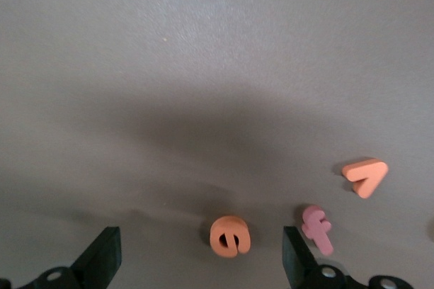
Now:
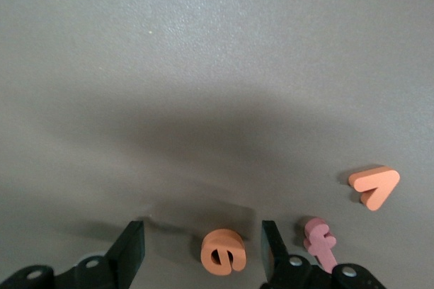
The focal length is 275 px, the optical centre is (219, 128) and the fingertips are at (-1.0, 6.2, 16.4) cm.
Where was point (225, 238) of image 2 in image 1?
[232, 223]
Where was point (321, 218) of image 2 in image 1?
[317, 205]
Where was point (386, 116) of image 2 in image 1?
[376, 114]
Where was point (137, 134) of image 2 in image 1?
[141, 129]
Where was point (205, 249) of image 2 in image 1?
[214, 234]
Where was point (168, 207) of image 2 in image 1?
[172, 194]
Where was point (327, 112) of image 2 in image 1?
[323, 110]
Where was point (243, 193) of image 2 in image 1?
[246, 182]
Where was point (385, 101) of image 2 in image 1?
[375, 100]
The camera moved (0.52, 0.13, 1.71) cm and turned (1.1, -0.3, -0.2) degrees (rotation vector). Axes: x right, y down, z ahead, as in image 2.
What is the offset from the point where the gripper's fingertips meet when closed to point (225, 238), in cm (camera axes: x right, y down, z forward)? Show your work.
Match in image 1: (232, 223)
Lens distortion: small
With the camera's turn undone = (232, 223) rotated by (-1.1, 0.3, 0.2) degrees = (233, 229)
Disparity in y = 229 - 238 = -9 px, too small to triangulate
Estimated depth ~ 15.5 cm
Right of the camera = (x - centre x) * depth / focal length = (225 - 219) * 15.5 / 275 = 0.3 cm
Down from the camera = (y - centre y) * depth / focal length = (238 - 128) * 15.5 / 275 = 6.2 cm
Offset = (right, down, depth) - fingertips = (0.3, 6.2, 15.5) - (-1.0, 6.2, 16.4) = (1.3, 0.0, -0.9) cm
Between the fingers? yes
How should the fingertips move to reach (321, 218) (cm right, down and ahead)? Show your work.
Match in image 1: (317, 205)
Lens distortion: small
With the camera's turn undone = (317, 205) rotated by (-1.1, 0.3, 0.2) degrees = (319, 211)
Disparity in y = 211 - 218 = -7 px, too small to triangulate
Estimated depth ~ 16.1 cm
Right of the camera = (x - centre x) * depth / focal length = (321 - 219) * 16.1 / 275 = 6.0 cm
Down from the camera = (y - centre y) * depth / focal length = (218 - 128) * 16.1 / 275 = 5.3 cm
Offset = (right, down, depth) - fingertips = (6.0, 5.3, 16.1) - (-1.0, 6.2, 16.4) = (7.0, -0.9, -0.3) cm
Between the fingers? no
